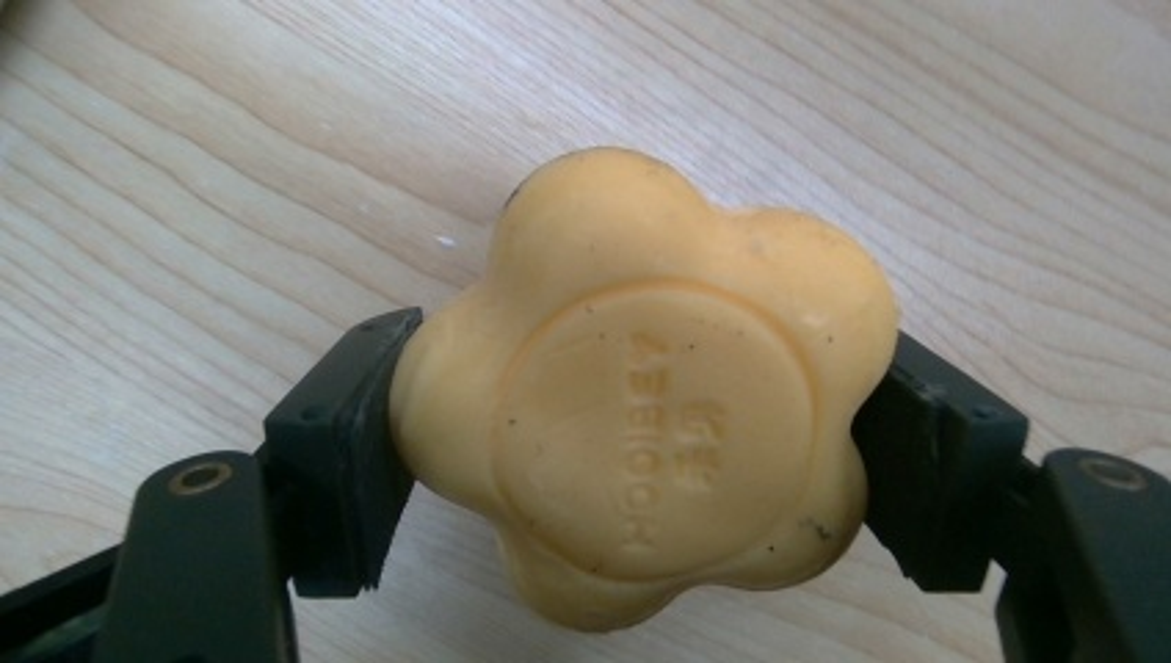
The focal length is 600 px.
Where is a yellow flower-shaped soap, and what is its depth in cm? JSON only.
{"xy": [636, 382], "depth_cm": 6.4}
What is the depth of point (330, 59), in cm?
12.6
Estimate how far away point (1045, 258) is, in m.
0.13
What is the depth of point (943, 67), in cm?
12.8
